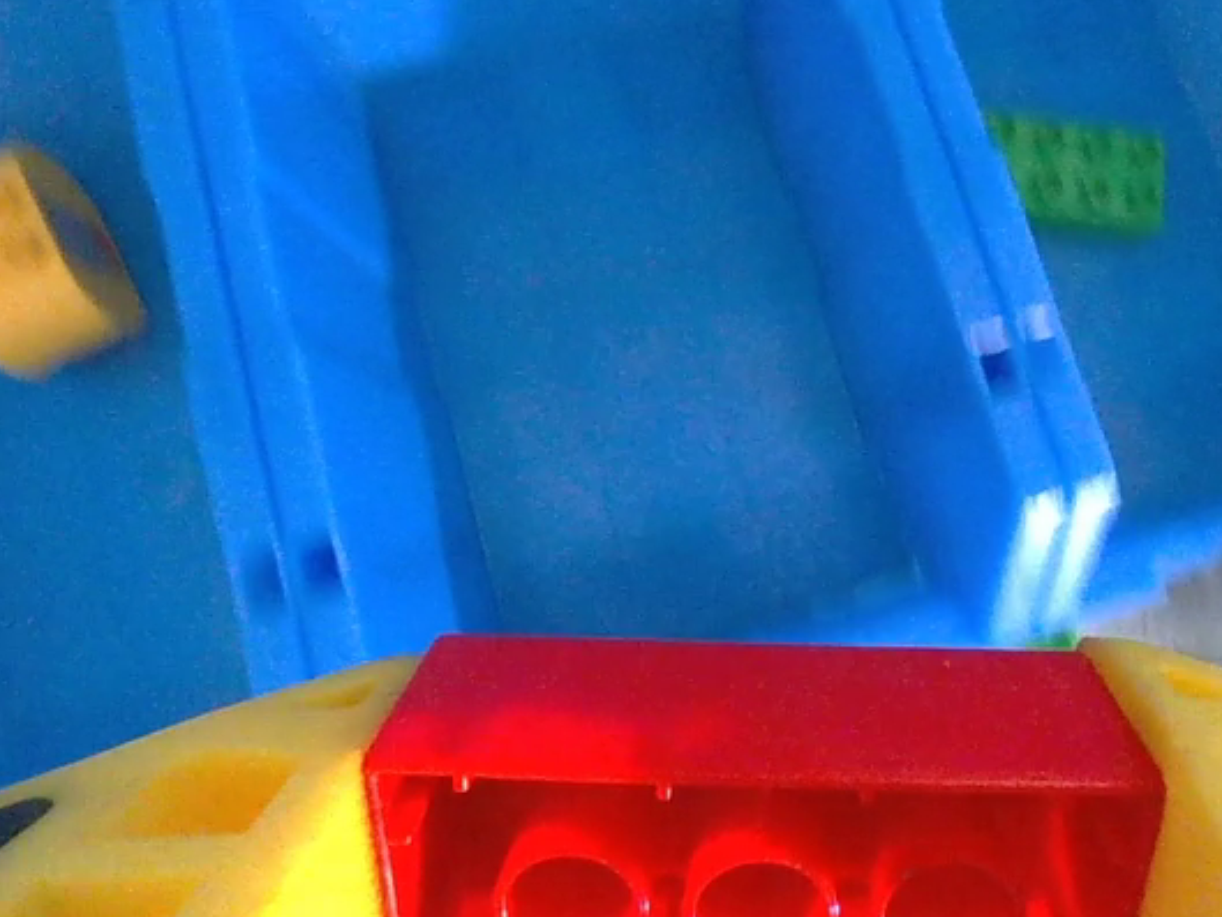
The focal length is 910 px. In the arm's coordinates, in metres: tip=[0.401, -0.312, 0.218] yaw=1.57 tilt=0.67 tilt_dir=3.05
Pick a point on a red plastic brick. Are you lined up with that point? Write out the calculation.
Red plastic brick: at (765, 735)
Going straight down, the gripper lands at: (754, 707)
Error right in the image ≈ -0.001 m
Error up in the image ≈ 0.001 m
Image right, in the arm's axes = (cos(yaw), sin(yaw)) = (cos(1.57), sin(1.57)) = (0.001, 1.000)
Image up, in the arm's axes = (-sin(yaw), cos(yaw)) = (-1.000, 0.001)
Move = error right * image right + error up * image up = -0.001 * (0.001, 1.000) + 0.001 * (-1.000, 0.001) = (-0.001, -0.001) m
Target = tip + move = (0.401, -0.312) + (-0.001, -0.001) = (0.400, -0.313) m
Distance to move = sqrt((-0.001)^2 + (-0.001)^2) = 0.001 m
Lined up (within 0.02 m)? 0.001 < 0.02, so yes
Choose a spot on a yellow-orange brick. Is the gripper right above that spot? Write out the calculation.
Yellow-orange brick: at (49, 262)
Going straight down, the gripper lands at: (754, 707)
Error right in the image ≈ -0.187 m
Error up in the image ≈ 0.098 m
Image right, in the arm's axes = (cos(yaw), sin(yaw)) = (cos(1.57), sin(1.57)) = (0.001, 1.000)
Image up, in the arm's axes = (-sin(yaw), cos(yaw)) = (-1.000, 0.001)
Move = error right * image right + error up * image up = -0.187 * (0.001, 1.000) + 0.098 * (-1.000, 0.001) = (-0.098, -0.187) m
Target = tip + move = (0.401, -0.312) + (-0.098, -0.187) = (0.303, -0.499) m
Distance to move = sqrt((-0.098)^2 + (-0.187)^2) = 0.211 m
Lined up (within 0.02 m)? 0.211 >= 0.02, so no
